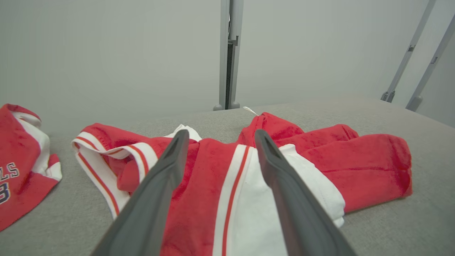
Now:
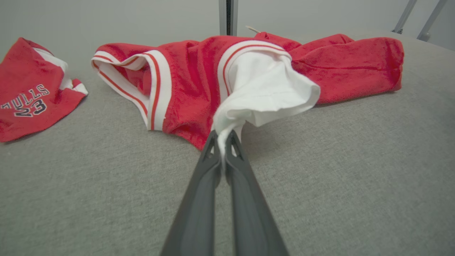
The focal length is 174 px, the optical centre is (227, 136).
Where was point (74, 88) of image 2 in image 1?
[47, 170]
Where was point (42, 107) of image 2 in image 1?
[4, 195]
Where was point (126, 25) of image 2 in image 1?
[128, 81]
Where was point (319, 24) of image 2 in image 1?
[315, 86]
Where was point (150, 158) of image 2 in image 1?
out of view
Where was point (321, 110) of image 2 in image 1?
hidden
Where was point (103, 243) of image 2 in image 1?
out of view
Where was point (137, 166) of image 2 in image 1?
out of view
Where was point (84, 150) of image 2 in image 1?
out of view
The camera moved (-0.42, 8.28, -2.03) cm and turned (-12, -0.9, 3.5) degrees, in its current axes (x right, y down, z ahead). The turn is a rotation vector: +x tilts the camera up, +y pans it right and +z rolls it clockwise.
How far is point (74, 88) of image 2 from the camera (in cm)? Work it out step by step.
Same point in image 1: (47, 170)
Lens distortion: too large to triangulate
Estimated depth ~ 25.0 cm
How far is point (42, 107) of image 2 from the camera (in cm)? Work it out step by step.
Same point in image 1: (4, 195)
Lens distortion: too large to triangulate
Estimated depth ~ 21.2 cm
